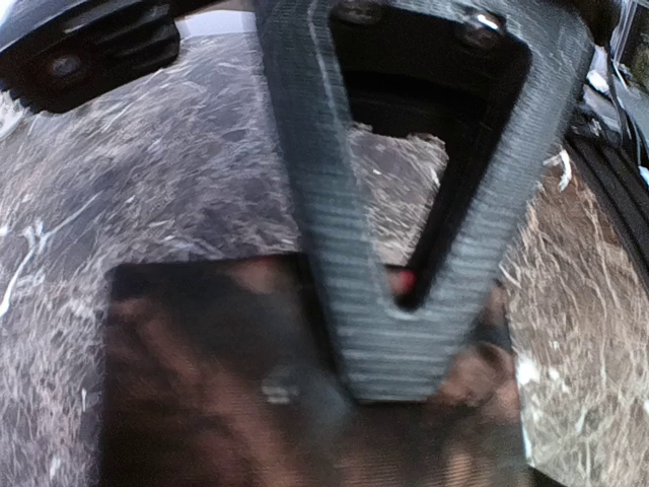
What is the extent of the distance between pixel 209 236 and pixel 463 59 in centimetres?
12.9

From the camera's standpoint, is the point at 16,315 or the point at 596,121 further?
the point at 596,121

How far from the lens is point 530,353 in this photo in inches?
4.39

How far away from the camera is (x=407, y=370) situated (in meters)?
0.047

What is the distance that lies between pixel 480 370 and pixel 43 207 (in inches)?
9.36

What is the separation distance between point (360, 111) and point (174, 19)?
5.3cm

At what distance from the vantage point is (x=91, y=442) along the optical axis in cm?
8.9

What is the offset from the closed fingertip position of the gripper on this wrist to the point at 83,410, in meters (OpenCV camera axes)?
(-0.087, 0.006, 0.004)

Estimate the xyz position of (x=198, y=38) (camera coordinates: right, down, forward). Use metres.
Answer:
(-0.163, -0.287, 0.406)

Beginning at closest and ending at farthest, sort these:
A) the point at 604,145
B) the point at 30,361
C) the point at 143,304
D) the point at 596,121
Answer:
the point at 143,304, the point at 30,361, the point at 604,145, the point at 596,121

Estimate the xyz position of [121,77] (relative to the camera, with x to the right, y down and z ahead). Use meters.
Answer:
(-0.054, -0.047, 0.079)

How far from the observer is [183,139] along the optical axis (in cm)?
21.3

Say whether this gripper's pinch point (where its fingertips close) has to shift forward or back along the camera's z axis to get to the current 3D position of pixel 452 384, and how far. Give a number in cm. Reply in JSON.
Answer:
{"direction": "back", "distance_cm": 4.5}

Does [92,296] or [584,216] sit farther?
[584,216]

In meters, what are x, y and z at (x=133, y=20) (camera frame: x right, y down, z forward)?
(-0.043, -0.052, 0.062)

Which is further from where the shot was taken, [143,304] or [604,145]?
[604,145]

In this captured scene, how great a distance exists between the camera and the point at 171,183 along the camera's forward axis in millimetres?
181

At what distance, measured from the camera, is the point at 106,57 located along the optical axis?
69 mm

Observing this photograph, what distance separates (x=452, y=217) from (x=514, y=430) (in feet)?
0.119

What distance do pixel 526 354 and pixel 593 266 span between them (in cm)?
7.3

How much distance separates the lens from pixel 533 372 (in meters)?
0.106

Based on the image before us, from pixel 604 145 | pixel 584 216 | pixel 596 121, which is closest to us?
pixel 584 216

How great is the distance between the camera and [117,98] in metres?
0.275

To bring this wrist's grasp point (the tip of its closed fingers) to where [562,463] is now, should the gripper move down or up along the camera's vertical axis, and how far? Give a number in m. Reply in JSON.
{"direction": "down", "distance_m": 0.021}

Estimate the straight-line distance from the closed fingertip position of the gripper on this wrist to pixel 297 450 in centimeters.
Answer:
6.2

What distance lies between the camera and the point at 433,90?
67mm
